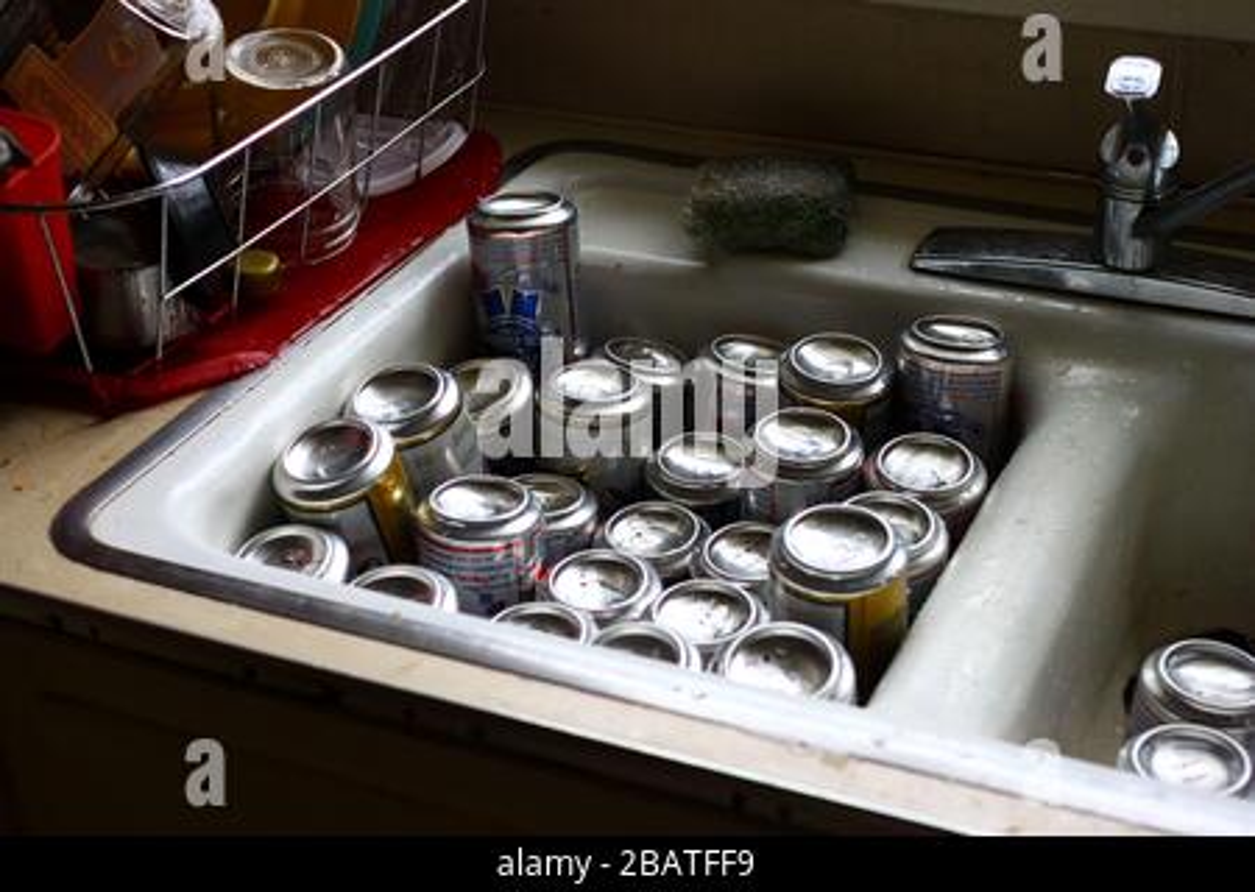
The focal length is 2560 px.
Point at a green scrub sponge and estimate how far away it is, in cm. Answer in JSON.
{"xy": [773, 204], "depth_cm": 149.3}
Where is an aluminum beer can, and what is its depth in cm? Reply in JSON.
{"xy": [843, 583], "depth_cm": 123.1}
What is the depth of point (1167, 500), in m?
1.404
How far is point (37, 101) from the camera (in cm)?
137.5
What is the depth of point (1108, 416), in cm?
138.1
